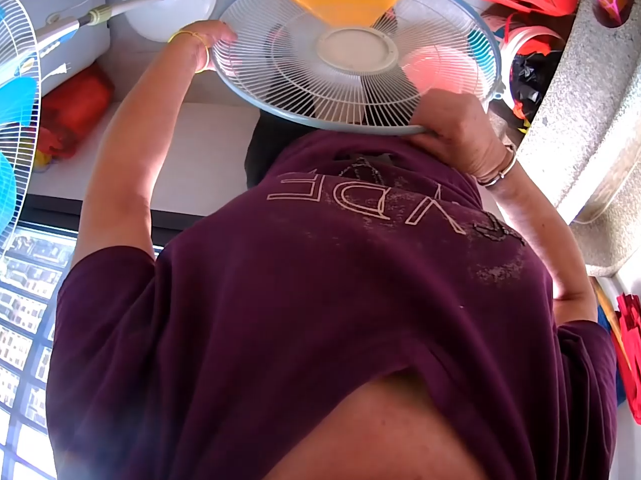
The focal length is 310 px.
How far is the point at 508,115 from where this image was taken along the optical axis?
2.741 ft

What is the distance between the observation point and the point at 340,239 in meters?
0.168

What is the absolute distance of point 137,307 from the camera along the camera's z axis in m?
0.158

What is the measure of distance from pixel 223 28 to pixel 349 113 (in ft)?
0.722

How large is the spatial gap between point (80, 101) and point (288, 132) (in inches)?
35.14

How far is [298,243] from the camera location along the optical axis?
165mm

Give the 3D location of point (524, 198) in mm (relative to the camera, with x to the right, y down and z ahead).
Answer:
(235, -45, 295)

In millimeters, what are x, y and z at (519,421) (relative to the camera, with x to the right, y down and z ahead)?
(108, 96, 117)

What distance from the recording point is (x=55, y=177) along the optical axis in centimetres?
71.7

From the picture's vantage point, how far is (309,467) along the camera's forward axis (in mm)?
109

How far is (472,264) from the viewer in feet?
0.557

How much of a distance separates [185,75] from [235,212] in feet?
0.806

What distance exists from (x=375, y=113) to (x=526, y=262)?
11.09 inches

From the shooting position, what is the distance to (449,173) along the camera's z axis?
0.299 m

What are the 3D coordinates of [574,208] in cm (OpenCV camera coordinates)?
(50.9, -5.7, 45.8)

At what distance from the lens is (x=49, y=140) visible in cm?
61.0
